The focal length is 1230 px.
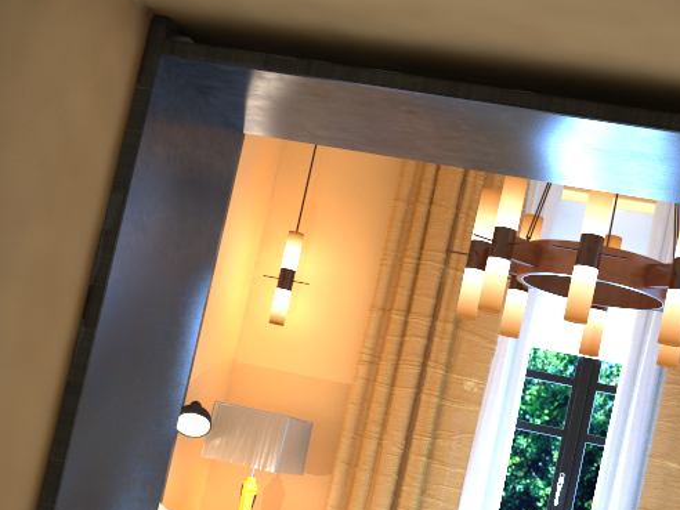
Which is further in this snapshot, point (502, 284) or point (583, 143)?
point (502, 284)

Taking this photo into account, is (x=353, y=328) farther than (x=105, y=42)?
Yes

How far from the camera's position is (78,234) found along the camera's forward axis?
2.69m

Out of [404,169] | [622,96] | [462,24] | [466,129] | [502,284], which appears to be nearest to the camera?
[462,24]

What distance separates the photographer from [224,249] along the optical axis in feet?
22.2

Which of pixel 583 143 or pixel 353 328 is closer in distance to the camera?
pixel 583 143

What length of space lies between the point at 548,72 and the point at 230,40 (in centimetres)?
76

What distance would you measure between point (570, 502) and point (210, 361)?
2167 mm

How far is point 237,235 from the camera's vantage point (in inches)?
272

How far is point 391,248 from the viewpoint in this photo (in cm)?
686

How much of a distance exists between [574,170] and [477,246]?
1.97 m

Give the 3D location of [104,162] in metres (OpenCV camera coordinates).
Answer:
(-0.51, -0.20, 2.76)

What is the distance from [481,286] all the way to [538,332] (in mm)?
2130

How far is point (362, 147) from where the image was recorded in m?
3.24

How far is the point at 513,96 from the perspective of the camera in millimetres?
2618

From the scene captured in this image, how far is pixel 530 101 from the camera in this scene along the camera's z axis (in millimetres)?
2606

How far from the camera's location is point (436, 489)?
6564 millimetres

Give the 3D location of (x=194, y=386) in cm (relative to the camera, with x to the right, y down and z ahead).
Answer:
(-79, 71, 666)

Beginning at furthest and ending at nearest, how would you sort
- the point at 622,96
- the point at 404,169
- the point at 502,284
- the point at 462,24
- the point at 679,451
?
the point at 404,169 → the point at 679,451 → the point at 502,284 → the point at 622,96 → the point at 462,24

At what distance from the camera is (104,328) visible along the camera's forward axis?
9.13ft

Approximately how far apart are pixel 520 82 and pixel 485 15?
36 centimetres

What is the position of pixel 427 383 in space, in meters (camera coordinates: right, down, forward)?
(0.48, 0.70, 6.64)

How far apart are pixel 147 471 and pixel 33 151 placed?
1005 mm
